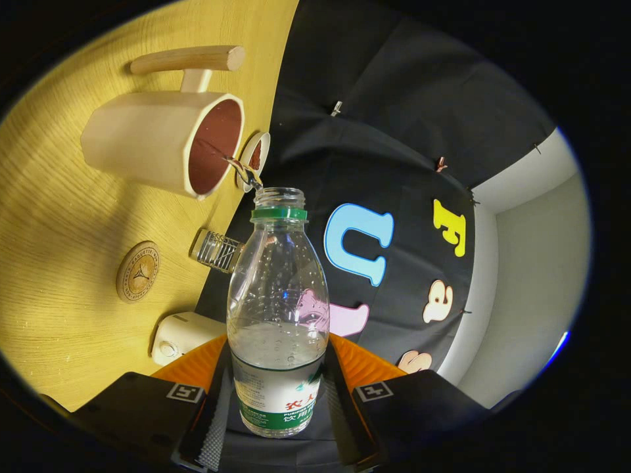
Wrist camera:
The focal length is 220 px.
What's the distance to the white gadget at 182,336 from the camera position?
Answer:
Looks like 0.284 m.
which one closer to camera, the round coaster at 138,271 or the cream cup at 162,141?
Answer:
I'd say the cream cup.
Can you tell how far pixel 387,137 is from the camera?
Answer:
Around 1.079 m.
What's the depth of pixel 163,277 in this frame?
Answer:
The camera is 0.301 m from pixel 163,277.
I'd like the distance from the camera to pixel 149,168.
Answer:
I'd say 0.080 m.
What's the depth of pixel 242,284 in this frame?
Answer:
It's 0.100 m away.
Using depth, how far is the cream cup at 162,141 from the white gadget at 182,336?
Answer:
About 0.367 m apart.
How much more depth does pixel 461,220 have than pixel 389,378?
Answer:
About 1.125 m.
